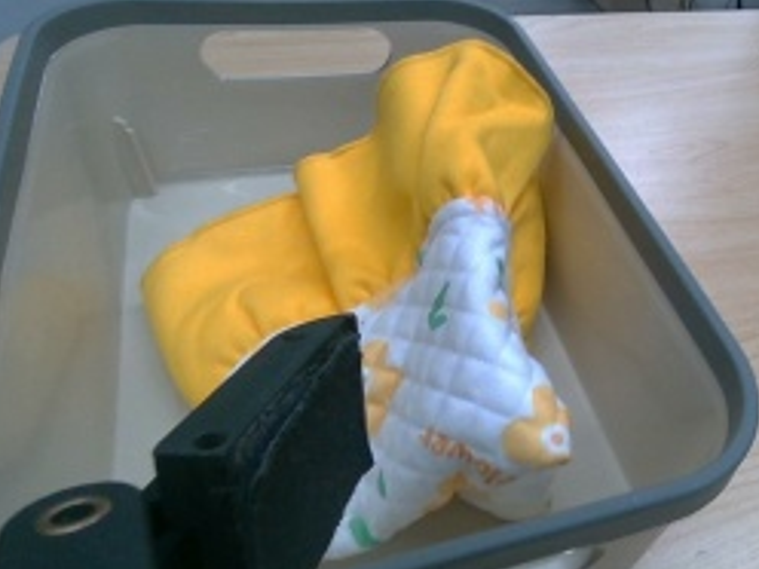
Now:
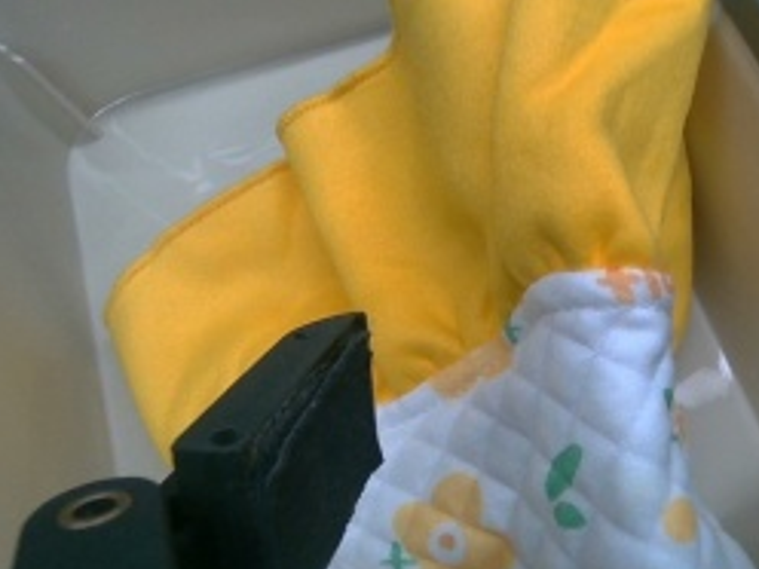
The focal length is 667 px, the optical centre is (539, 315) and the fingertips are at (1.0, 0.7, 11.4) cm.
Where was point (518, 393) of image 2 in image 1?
[419, 280]
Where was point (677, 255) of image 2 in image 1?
[530, 268]
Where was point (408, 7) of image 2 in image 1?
[386, 100]
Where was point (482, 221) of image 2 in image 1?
[411, 195]
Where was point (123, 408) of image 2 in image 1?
[137, 341]
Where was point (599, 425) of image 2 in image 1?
[460, 268]
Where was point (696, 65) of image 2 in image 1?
[540, 147]
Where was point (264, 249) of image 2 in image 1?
[268, 240]
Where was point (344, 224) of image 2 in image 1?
[326, 216]
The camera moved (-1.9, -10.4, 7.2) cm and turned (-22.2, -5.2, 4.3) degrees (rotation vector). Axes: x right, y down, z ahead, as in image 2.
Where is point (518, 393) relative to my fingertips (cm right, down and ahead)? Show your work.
Match in image 1: (419, 280)
Lens distortion: small
Without the rotation = (419, 280) rotated by (22.2, 5.2, -4.3) degrees = (460, 12)
Shift in y = 12 − 393 = -381 px
Pixels from centre = 12 − 315 = -303 px
Depth = (focal length × move down − pixels from centre × move ahead) ÷ shift = (667 × (-10.4) − (-303) × 7.2) ÷ (-381) = (-6936.8 − (-2181.6)) ÷ (-381) = -4755.2 ÷ (-381) = 12.5 cm
Right of the camera = (x − centre x) × depth ÷ focal length = (518 − 539) × 12.5 ÷ 667 = -0.4 cm
Down from the camera = (y − centre y) × depth ÷ focal length = (393 − 315) × 12.5 ÷ 667 = 1.5 cm
From the fingertips = (right, down, depth) − fingertips = (-0.4, 1.5, 12.5) − (1.0, 0.7, 11.4) = (-1.4, 0.8, 1.1) cm
Between the fingers? maybe
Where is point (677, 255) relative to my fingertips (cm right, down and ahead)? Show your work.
Match in image 1: (530, 268)
Lens distortion: small
Without the rotation = (530, 268) rotated by (22.2, 5.2, -4.3) degrees = (579, -16)
Shift in y = -16 − 255 = -271 px
Pixels from centre = -16 − 315 = -331 px
Depth = (focal length × move down − pixels from centre × move ahead) ÷ shift = (667 × (-10.4) − (-331) × 7.2) ÷ (-271) = (-6936.8 − (-2383.2)) ÷ (-271) = -4553.6 ÷ (-271) = 16.8 cm
Right of the camera = (x − centre x) × depth ÷ focal length = (677 − 539) × 16.8 ÷ 667 = 3.5 cm
Down from the camera = (y − centre y) × depth ÷ focal length = (255 − 315) × 16.8 ÷ 667 = -1.5 cm
From the fingertips = (right, down, depth) − fingertips = (3.5, -1.5, 16.8) − (1.0, 0.7, 11.4) = (2.5, -2.2, 5.4) cm
Between the fingers? no
